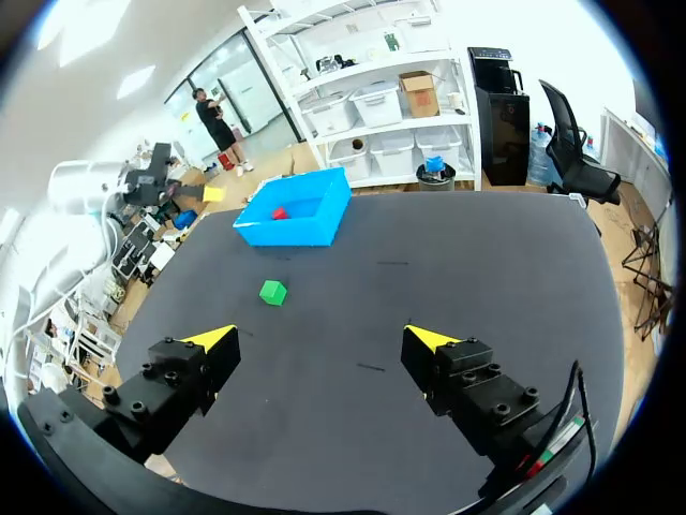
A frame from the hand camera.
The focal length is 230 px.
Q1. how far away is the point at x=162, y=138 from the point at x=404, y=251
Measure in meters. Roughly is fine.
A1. 5.1

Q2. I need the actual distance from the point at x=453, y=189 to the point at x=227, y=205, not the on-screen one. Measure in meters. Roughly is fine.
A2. 2.5

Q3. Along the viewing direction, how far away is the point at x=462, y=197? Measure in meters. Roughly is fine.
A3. 0.4

